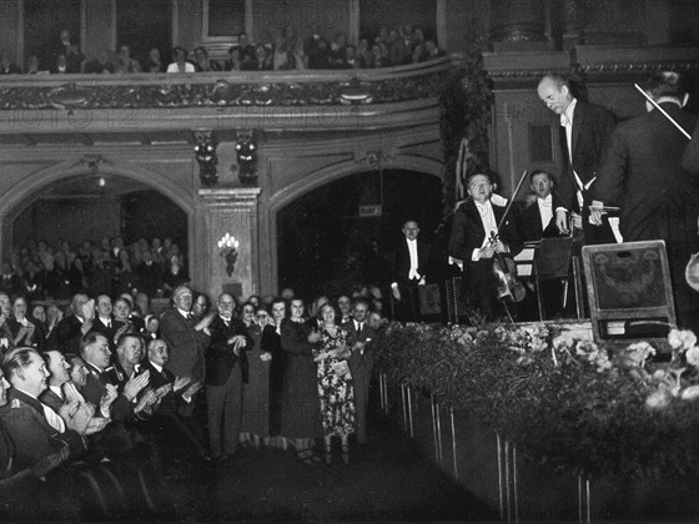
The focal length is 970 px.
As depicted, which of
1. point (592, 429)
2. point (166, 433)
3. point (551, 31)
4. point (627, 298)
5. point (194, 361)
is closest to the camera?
point (592, 429)

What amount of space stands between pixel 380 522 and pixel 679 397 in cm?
216

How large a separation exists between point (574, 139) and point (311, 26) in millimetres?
10452

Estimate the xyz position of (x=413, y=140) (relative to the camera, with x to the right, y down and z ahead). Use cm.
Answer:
(115, -217, 1731)

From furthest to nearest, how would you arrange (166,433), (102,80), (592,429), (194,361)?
1. (102,80)
2. (194,361)
3. (166,433)
4. (592,429)

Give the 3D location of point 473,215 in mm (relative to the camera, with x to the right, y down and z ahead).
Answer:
(1052, -397, 8238)

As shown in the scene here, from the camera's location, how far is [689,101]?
10570mm

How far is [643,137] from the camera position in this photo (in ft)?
20.5

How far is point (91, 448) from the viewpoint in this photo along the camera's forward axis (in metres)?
5.09

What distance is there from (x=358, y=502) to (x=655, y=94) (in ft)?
10.8

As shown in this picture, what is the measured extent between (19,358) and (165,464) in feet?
7.10

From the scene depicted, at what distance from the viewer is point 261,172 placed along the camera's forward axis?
17937mm

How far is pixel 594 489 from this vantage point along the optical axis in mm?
4473

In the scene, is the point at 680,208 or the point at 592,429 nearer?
the point at 592,429

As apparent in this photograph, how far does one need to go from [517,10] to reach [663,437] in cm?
912

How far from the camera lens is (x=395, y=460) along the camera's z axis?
316 inches

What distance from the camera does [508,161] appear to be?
12.6 meters

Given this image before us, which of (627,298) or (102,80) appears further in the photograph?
(102,80)

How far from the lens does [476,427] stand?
595cm

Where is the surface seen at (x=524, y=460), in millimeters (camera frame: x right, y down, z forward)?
(896, 1017, 4970)

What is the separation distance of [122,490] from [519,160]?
871 centimetres

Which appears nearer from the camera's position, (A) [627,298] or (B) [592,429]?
(B) [592,429]

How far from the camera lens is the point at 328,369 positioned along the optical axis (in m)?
8.58
